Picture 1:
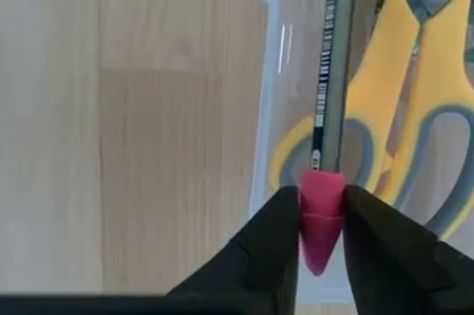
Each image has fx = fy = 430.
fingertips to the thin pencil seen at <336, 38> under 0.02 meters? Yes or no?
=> No.
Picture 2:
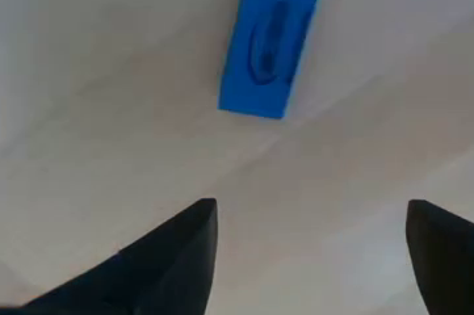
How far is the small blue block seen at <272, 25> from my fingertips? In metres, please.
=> 0.056 meters.
